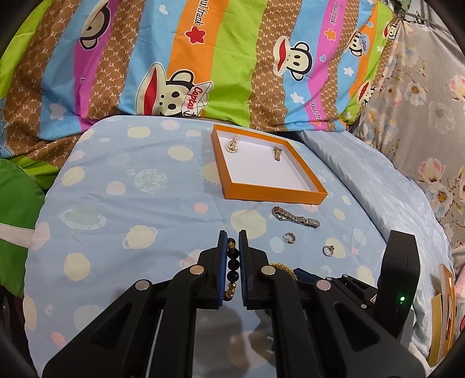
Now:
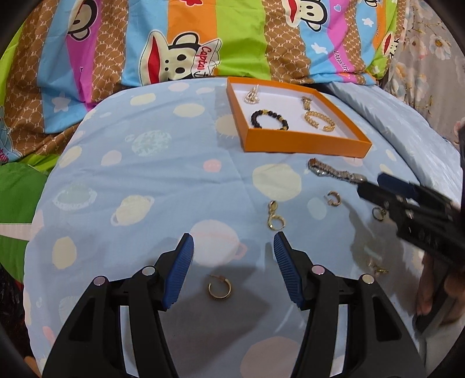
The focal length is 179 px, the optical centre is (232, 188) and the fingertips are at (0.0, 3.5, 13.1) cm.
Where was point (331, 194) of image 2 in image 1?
[288, 234]
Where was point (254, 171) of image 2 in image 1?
[231, 215]
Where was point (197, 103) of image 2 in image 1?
[187, 146]
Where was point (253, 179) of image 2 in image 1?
[231, 221]
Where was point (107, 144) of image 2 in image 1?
[111, 174]
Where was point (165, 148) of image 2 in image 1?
[163, 188]
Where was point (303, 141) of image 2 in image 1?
[270, 192]
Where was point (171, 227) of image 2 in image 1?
[172, 254]
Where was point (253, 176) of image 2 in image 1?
[231, 219]
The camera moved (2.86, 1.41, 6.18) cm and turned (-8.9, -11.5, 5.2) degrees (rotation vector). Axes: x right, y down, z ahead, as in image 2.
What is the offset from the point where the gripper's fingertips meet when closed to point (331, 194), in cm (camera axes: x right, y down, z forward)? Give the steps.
Same point in image 1: (288, 234)
Lens distortion: too large to triangulate
Depth ≈ 17.7 cm
Right of the camera ≈ 11.0 cm
Down from the camera ≈ 0.6 cm
From the fingertips = (right, down, depth) − fingertips = (11.0, 0.6, 17.7) − (0.0, 3.5, 13.1) = (11.0, -2.9, 4.6) cm
Between the fingers? no
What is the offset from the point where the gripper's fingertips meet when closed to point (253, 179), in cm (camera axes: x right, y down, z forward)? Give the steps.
Same point in image 1: (231, 221)
Lens distortion: small
With the camera's turn undone = (231, 221) rotated by (8.9, 11.5, -5.2) degrees = (269, 191)
Parallax in x = 269 − 253 = 16 px
Pixels from centre = 269 − 232 = 37 px
Depth = (focal length × move right − pixels from centre × move ahead) / parallax = (179 × 2.86 − 37 × 6.18) / 16 = (511.94 − 228.66) / 16 = 283.28 / 16 = 17.7 cm
Right of the camera = (x − centre x) × depth / focal length = (253 − 232) × 17.7 / 179 = 2.1 cm
Down from the camera = (y − centre y) × depth / focal length = (179 − 188) × 17.7 / 179 = -0.9 cm
From the fingertips = (right, down, depth) − fingertips = (2.1, -0.9, 17.7) − (0.0, 3.5, 13.1) = (2.1, -4.4, 4.6) cm
Between the fingers? no
